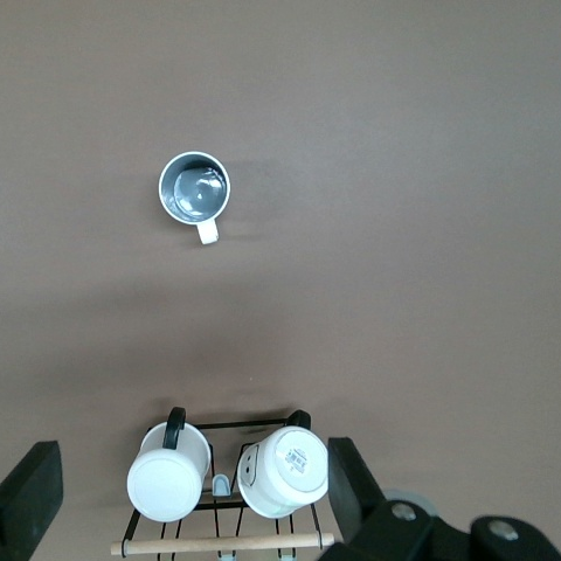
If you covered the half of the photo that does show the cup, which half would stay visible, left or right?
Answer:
right
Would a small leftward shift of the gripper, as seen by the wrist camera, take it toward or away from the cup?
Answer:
toward
